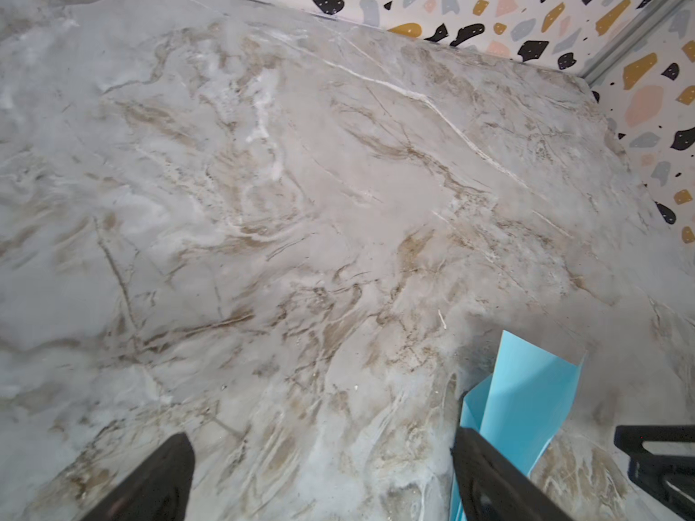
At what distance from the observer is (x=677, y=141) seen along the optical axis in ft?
1.92

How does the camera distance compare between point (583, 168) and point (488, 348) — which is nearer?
point (488, 348)

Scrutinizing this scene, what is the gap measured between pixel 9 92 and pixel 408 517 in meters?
0.44

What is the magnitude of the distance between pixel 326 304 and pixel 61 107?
0.889 ft

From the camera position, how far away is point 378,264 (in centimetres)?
30.0

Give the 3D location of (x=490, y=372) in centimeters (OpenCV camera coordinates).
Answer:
(13.5, 10.2, 29.9)

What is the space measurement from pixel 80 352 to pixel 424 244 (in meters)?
0.30

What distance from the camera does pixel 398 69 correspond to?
436 millimetres

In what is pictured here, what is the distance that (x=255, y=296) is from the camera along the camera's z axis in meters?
0.24

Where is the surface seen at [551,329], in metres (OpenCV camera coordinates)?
(0.223, 0.073, 0.351)

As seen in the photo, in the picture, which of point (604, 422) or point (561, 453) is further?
point (604, 422)

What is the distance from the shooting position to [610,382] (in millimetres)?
352

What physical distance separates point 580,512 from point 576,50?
715 mm

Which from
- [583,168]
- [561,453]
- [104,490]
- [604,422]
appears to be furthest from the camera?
[583,168]

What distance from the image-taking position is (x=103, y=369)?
7.33 inches

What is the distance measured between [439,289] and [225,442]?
0.23m

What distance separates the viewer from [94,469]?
6.53 inches

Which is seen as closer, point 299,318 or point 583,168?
point 299,318

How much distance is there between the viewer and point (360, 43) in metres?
0.43

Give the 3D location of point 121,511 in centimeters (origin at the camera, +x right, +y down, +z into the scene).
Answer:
(-4.9, 5.1, 5.9)

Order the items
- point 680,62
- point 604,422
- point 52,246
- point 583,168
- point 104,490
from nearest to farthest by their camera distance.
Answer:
1. point 104,490
2. point 52,246
3. point 604,422
4. point 583,168
5. point 680,62

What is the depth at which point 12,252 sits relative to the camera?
192 millimetres

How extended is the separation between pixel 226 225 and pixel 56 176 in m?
0.13
